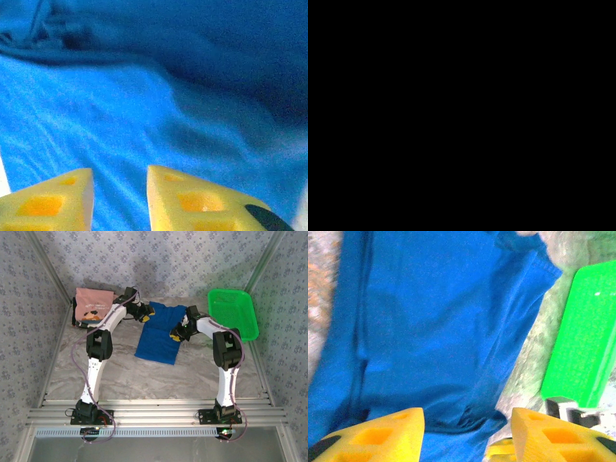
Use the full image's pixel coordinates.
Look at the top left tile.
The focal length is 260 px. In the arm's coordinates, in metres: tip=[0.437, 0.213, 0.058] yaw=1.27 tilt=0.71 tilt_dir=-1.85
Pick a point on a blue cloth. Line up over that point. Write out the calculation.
Blue cloth: at (136, 108)
Spot straight below the gripper: (161, 140)
Offset right in the image ≈ -0.011 m
Offset up in the image ≈ 0.013 m
Image right, in the arm's axes = (cos(yaw), sin(yaw)) = (cos(1.27), sin(1.27)) = (0.296, 0.955)
Image up, in the arm's axes = (-sin(yaw), cos(yaw)) = (-0.955, 0.296)
Move = offset right × image right + offset up × image up = -0.011 × (0.296, 0.955) + 0.013 × (-0.955, 0.296) = (-0.016, -0.007) m
Goal = tip + move = (0.437, 0.213) + (-0.016, -0.007) = (0.421, 0.206) m
Distance to move = √((-0.016)² + (-0.007)²) = 0.017 m
Lined up already (within 0.02 m)? 0.017 < 0.02, so yes
